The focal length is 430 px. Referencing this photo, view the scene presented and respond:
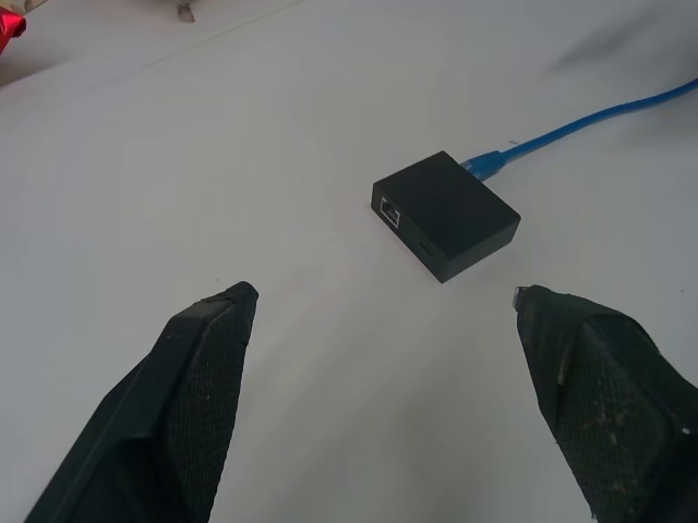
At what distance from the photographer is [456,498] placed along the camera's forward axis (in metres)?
0.12

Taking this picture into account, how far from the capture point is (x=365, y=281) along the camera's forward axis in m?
0.20

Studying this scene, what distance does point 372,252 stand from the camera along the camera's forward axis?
0.685 ft

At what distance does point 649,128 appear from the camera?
25.2 centimetres

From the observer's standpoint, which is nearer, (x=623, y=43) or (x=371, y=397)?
(x=371, y=397)

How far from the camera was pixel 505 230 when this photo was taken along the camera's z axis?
7.67 inches

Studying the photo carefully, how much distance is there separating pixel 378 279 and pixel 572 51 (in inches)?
9.35

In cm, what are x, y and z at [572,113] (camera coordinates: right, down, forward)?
(13.8, -9.3, 26.2)

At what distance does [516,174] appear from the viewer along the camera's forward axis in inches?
9.21

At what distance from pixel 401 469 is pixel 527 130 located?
0.21 meters

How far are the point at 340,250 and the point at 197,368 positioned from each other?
0.476ft

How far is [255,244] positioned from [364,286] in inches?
2.28

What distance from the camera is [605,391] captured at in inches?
2.61

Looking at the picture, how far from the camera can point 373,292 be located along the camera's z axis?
196 mm

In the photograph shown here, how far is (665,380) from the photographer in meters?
0.06

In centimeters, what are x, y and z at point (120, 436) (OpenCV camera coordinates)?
(-3.0, 2.3, 5.7)

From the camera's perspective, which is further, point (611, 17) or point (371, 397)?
point (611, 17)

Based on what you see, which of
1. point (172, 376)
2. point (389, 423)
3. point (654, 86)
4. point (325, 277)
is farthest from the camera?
point (654, 86)

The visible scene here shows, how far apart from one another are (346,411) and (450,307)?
0.07 metres

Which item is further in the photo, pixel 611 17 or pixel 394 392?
pixel 611 17

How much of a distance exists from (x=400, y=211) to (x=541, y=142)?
107 millimetres

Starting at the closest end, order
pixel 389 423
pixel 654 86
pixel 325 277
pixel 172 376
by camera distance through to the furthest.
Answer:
pixel 172 376 < pixel 389 423 < pixel 325 277 < pixel 654 86

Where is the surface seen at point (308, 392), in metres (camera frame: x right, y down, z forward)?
(-0.015, 0.049, 0.164)
